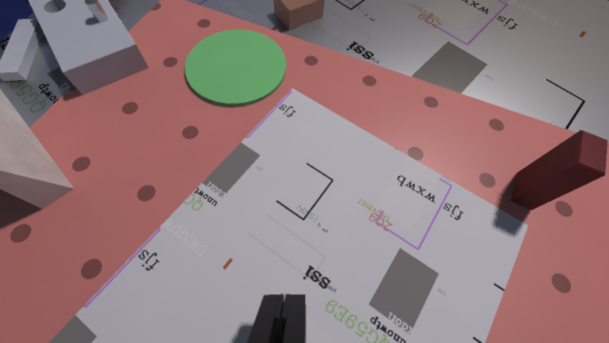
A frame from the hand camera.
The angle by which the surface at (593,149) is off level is 0 degrees.
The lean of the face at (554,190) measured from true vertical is 0 degrees.
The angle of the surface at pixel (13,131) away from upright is 16 degrees.
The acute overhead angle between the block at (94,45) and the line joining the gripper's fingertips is 55 degrees.
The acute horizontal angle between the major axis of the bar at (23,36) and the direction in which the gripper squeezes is 84 degrees.
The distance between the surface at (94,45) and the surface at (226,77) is 10 cm.
